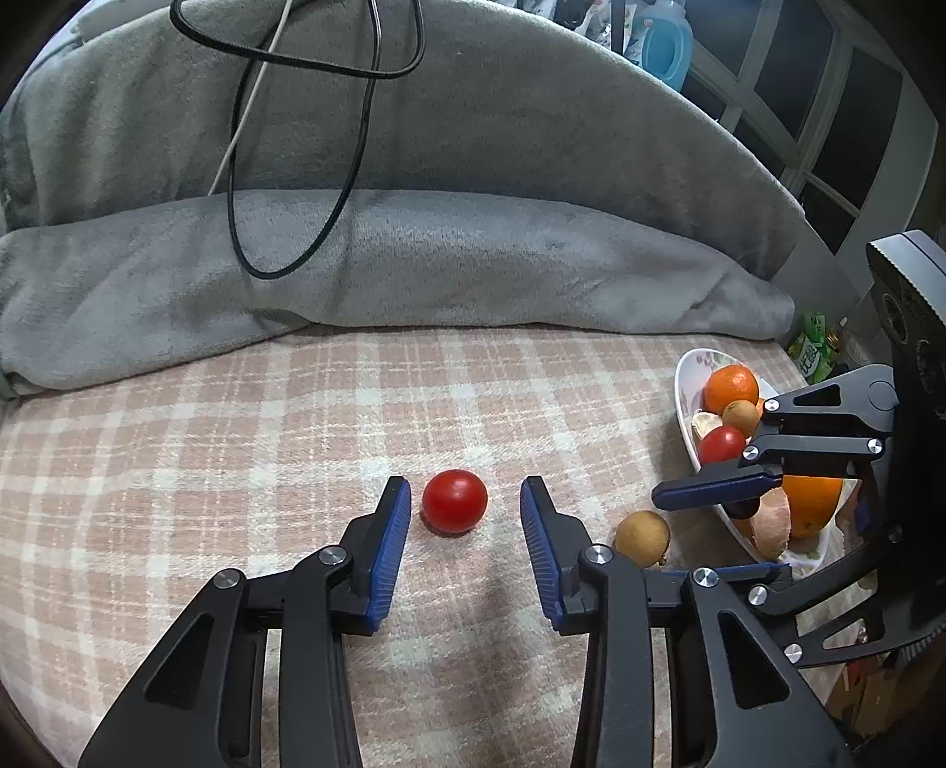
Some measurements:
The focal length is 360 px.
Shifting my gaze from the cherry tomato @ (454, 501) to the brown fruit @ (642, 530) in this shot, do my eyes move right or left?
Options: left | right
right
If the centre marker had to be moved to sit on the brown fruit @ (642, 530), should the marker go right or left?
Options: right | left
right
A robot ignoring depth compares the image sizes of the mandarin @ (731, 387) and the cherry tomato @ (454, 501). Would it underestimate or overestimate the true size of the mandarin @ (731, 387) relative to the cherry tomato @ (454, 501)?
Options: underestimate | overestimate
underestimate
After a vertical flip of this frame, where would the mandarin @ (731, 387) appear: right or left?
Options: right | left
right
